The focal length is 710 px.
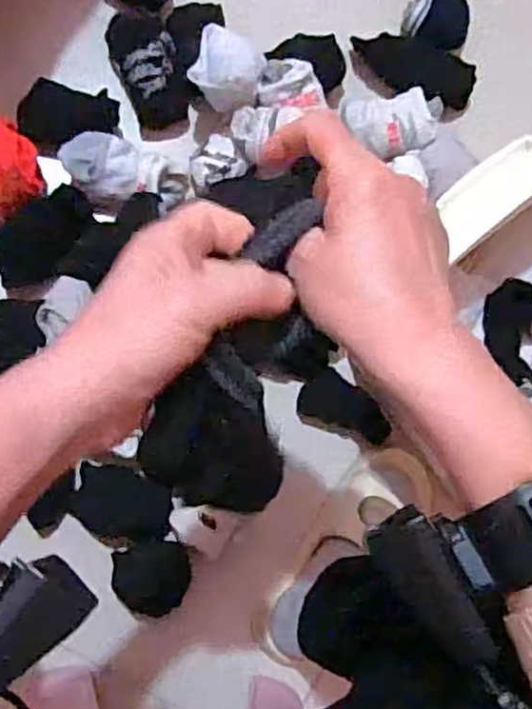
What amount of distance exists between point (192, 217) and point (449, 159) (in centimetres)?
55.6

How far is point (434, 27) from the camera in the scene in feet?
2.71

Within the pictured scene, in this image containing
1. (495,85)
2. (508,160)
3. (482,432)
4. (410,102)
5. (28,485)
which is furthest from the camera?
(495,85)

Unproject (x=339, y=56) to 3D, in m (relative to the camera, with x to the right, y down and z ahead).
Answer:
(0.082, -0.336, 0.808)

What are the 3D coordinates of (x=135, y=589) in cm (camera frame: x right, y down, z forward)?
(-13.5, 24.3, 72.8)

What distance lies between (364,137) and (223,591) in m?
0.52

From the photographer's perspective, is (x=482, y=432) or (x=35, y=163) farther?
(x=35, y=163)

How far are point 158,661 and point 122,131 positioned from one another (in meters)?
0.57

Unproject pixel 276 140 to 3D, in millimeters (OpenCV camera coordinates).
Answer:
(5, -109, 362)

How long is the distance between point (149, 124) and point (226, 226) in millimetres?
504

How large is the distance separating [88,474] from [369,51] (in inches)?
22.57

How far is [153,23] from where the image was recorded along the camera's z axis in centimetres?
77.2

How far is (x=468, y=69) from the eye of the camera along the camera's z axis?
82.9 cm

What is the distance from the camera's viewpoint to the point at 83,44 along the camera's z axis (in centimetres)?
78.5

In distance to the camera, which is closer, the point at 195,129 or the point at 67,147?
the point at 67,147

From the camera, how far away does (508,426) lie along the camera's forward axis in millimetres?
299

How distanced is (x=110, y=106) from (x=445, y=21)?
1.302 feet

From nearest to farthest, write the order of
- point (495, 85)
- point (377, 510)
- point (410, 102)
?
point (377, 510) → point (410, 102) → point (495, 85)

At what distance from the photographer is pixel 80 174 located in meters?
0.72

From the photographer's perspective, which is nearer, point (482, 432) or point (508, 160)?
point (482, 432)

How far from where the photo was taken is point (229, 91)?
706 mm

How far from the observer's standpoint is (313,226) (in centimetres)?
33.3

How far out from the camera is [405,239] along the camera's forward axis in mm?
319
